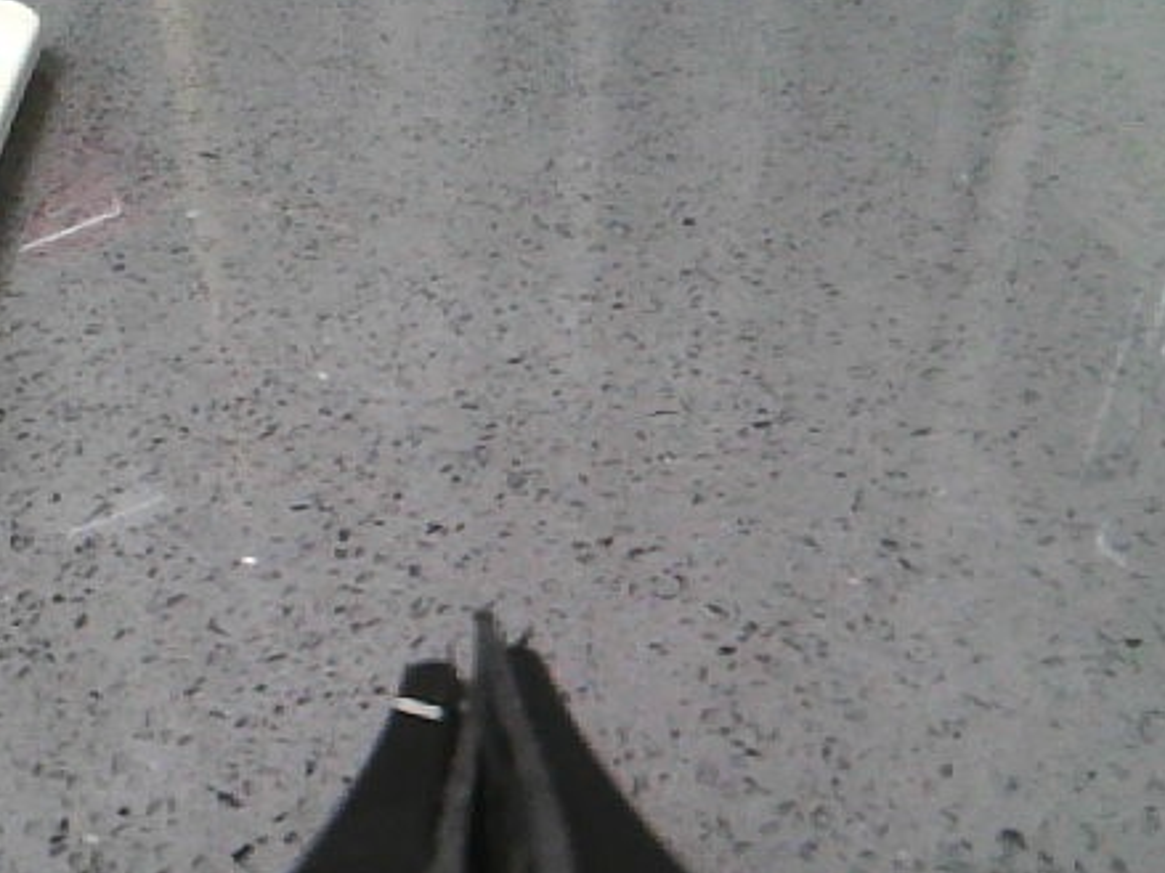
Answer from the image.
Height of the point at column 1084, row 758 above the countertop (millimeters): 0
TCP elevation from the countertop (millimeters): 47
